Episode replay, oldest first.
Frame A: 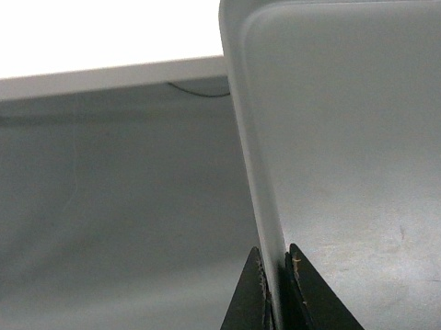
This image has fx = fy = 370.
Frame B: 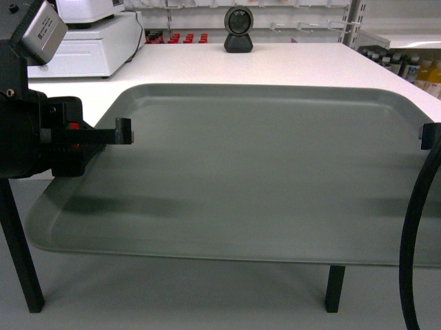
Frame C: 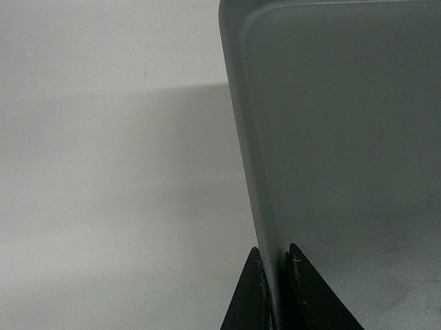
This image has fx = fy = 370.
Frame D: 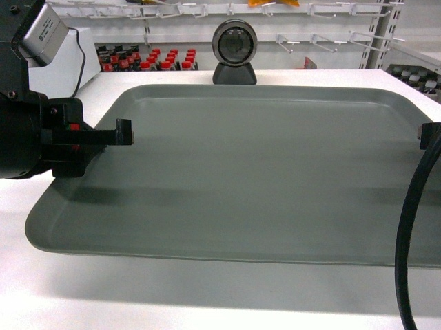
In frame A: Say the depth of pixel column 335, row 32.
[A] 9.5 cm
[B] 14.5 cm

[B] 14.5 cm

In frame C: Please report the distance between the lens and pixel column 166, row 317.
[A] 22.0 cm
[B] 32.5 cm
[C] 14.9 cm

[C] 14.9 cm

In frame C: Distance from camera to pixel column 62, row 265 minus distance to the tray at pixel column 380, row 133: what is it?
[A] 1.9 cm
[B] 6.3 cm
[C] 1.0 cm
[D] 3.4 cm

[D] 3.4 cm

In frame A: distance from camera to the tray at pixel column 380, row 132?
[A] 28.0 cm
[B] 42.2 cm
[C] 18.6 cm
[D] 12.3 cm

[D] 12.3 cm

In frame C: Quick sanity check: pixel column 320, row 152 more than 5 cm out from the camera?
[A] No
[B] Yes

[B] Yes

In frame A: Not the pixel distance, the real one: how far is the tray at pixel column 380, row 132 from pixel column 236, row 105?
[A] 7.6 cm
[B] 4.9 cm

[B] 4.9 cm

